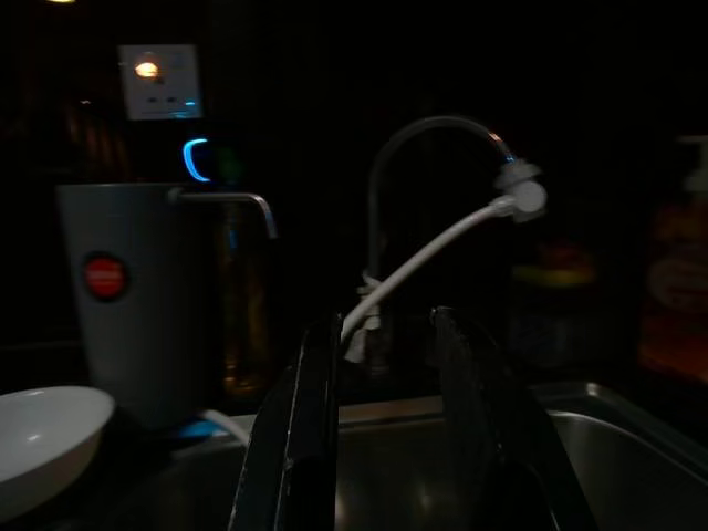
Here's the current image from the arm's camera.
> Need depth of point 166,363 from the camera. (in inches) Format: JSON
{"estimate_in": 17.6}
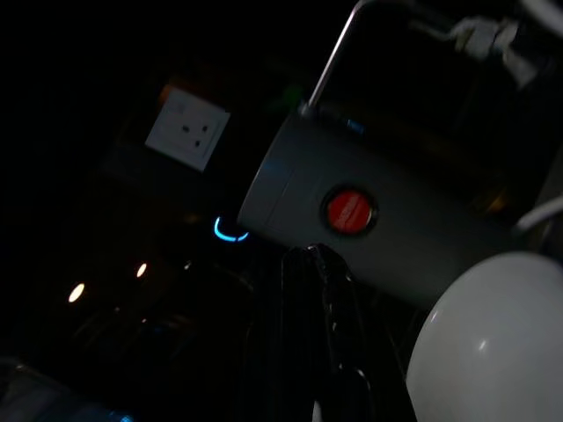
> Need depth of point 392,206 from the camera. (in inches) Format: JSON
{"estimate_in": 13.6}
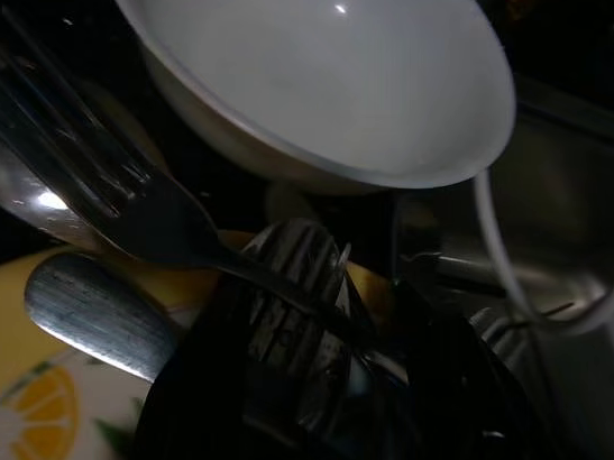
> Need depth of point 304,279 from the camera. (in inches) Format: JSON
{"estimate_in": 4.5}
